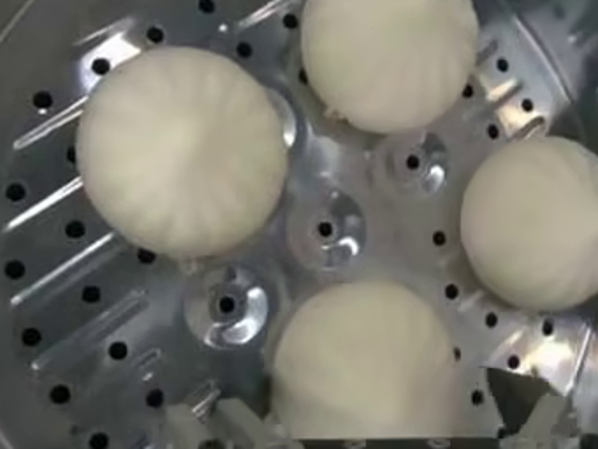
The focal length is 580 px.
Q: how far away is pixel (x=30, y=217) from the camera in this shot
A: ~22.4 centimeters.
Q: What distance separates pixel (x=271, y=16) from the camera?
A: ~25.2 centimeters.
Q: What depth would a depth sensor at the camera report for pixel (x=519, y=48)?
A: ~26.9 centimeters.
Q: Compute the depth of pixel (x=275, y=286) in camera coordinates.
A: ~24.0 centimeters.
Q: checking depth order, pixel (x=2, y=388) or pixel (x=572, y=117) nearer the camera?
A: Pixel (x=2, y=388).
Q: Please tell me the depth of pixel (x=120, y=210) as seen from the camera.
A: ~19.9 centimeters.
